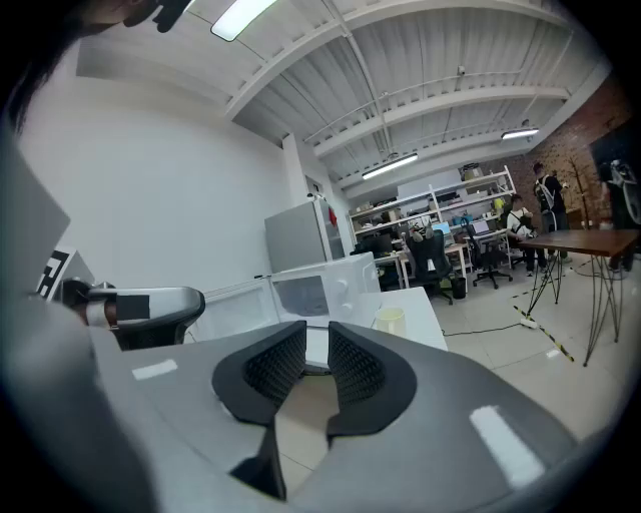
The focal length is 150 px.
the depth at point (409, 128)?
177.5 centimeters.

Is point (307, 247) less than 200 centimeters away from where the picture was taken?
Yes.

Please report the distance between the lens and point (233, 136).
114.1 centimeters.

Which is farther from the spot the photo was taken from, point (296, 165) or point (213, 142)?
Point (296, 165).

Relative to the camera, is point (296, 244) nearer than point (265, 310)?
No.

